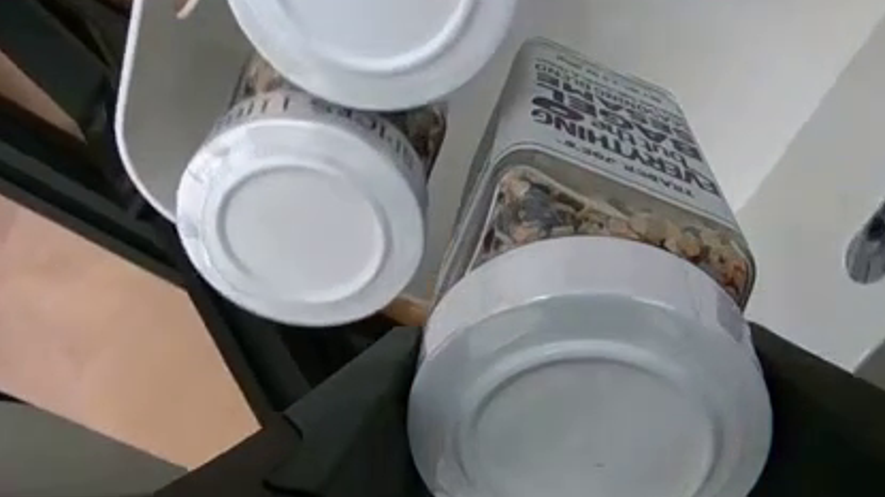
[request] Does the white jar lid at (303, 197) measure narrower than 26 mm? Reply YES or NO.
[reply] NO
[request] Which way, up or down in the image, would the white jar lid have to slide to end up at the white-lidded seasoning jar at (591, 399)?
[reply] Down
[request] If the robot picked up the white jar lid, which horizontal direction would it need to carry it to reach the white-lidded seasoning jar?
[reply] Right
